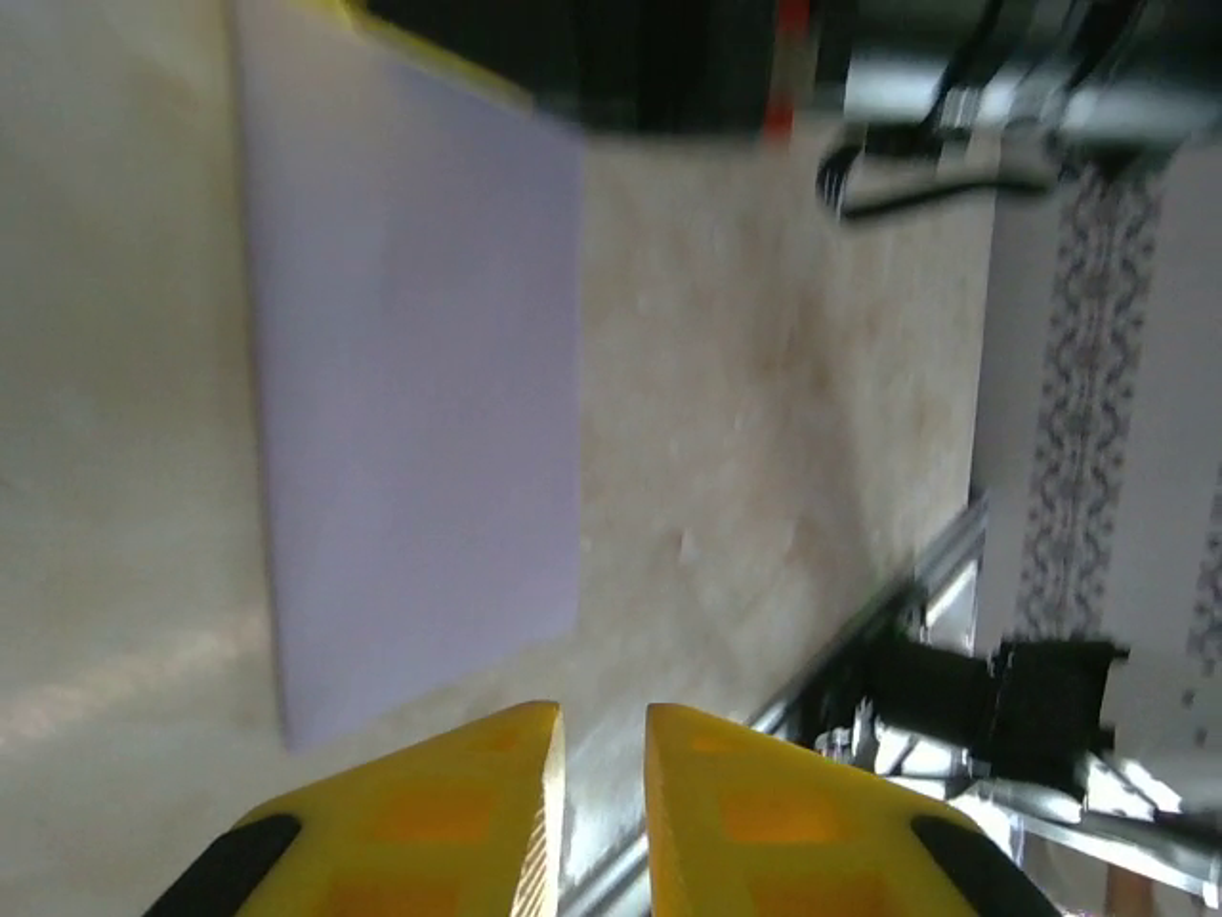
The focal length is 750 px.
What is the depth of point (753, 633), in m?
0.345
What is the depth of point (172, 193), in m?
0.133
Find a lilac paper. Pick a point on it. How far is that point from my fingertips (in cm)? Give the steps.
Where the fingertips would meet: at (604, 739), depth ≈ 9.4 cm
Lilac paper: at (413, 209), depth ≈ 17.3 cm
Forward = object depth - fingertip depth = 17.3 - 9.4 = 7.9 cm
Right of the fingertips ≈ -4.3 cm
Down from the fingertips ≈ -9.3 cm
Distance = sqrt(forward^2 + right^2 + down^2) = sqrt(7.9^2 + (-4.3)^2 + (-9.3)^2) = 12.9 cm
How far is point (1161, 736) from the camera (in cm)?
35.1
